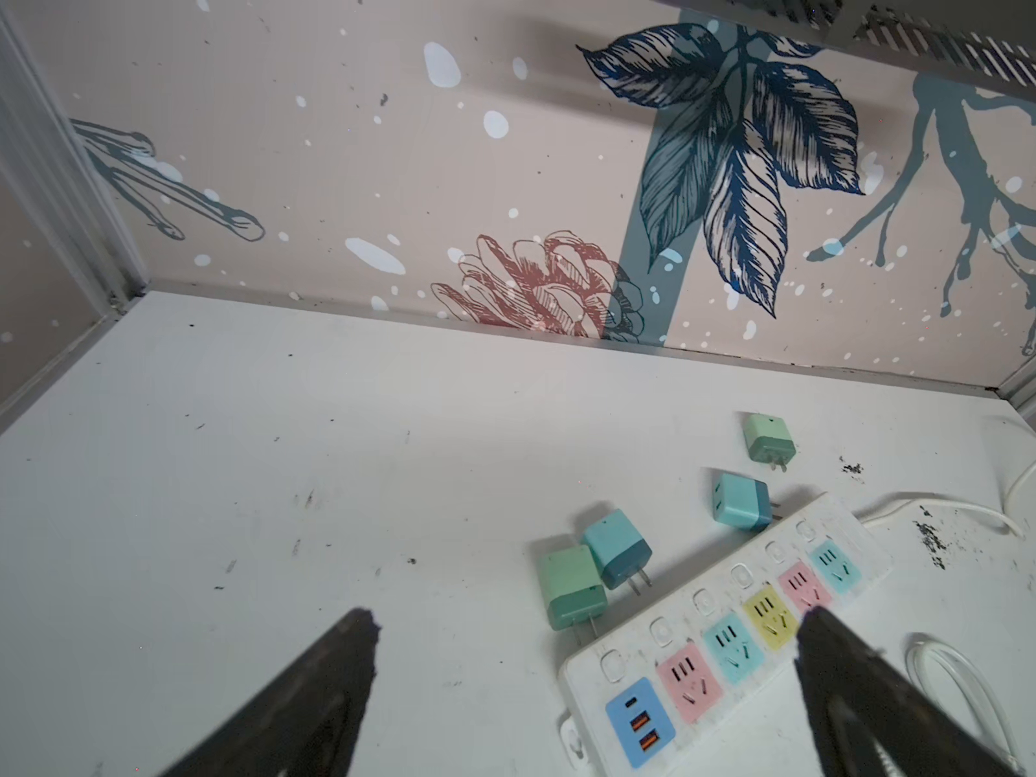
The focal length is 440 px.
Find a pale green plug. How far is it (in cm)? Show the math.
Location: (766, 438)
Endpoints: (763, 463), (772, 417)
Span in the image = √((772 - 763)² + (463 - 417)²) = 47 px
True span ≈ 4.8 cm
Distance = focal length · true span / span in the image = 440 · 4.8 / 47 = 44.9 cm
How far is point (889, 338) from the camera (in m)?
0.617
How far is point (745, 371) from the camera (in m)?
0.570
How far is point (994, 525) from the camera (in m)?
0.477
